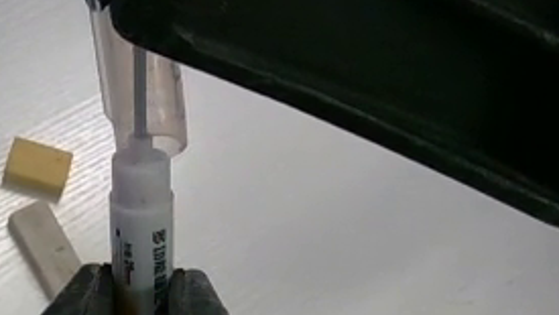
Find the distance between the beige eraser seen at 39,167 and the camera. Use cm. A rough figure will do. 41 cm
